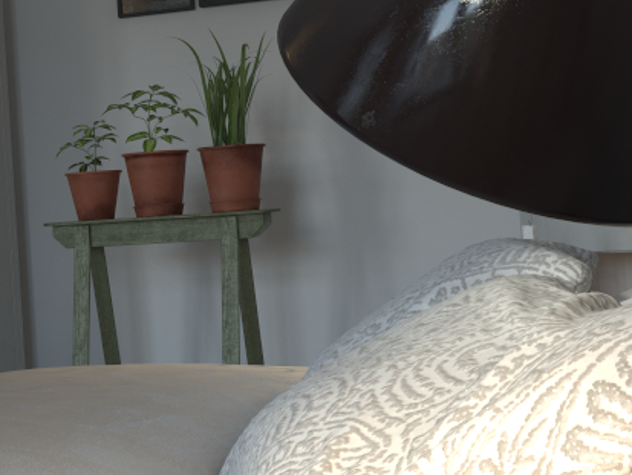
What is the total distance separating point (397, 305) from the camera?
144 cm

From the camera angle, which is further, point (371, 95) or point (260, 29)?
point (260, 29)

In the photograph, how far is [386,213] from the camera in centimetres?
408

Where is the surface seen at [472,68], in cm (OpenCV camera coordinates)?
(4, -5, 38)

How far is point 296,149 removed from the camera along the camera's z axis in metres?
4.12

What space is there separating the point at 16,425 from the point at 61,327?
3076 mm

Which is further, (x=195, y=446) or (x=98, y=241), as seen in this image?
(x=98, y=241)

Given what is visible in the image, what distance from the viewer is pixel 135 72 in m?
4.22

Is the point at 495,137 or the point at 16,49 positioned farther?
the point at 16,49

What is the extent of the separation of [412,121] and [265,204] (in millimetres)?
3761

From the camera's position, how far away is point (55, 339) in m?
4.31

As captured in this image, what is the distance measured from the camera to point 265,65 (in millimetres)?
4132

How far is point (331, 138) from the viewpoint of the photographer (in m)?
4.10

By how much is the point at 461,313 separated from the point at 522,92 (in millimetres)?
727

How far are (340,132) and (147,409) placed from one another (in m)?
2.76

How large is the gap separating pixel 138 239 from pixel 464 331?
2.75 meters

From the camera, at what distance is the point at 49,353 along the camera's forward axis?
4315 millimetres

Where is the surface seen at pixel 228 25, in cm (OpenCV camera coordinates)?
(-27, -65, 415)

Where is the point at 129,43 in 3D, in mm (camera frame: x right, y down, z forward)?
(-583, -608, 4214)

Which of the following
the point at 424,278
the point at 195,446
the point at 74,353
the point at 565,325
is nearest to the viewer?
the point at 565,325

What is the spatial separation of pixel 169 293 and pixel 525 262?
2.96m

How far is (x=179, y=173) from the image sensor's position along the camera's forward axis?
370cm

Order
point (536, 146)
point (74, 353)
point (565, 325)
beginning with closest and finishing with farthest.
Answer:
1. point (536, 146)
2. point (565, 325)
3. point (74, 353)
